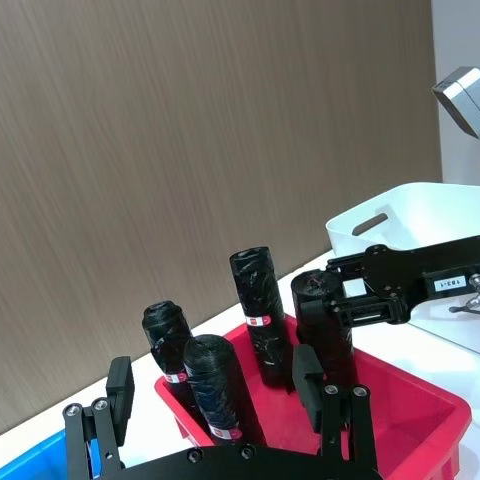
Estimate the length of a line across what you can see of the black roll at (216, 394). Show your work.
Real size ~ 4.1 cm
Endpoints: (197, 402), (245, 385)
Apparent size = sqrt((245 - 197)**2 + (402 - 385)**2) = 51 px
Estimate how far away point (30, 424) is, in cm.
53.9
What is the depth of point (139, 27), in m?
0.518
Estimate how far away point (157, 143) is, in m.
0.559
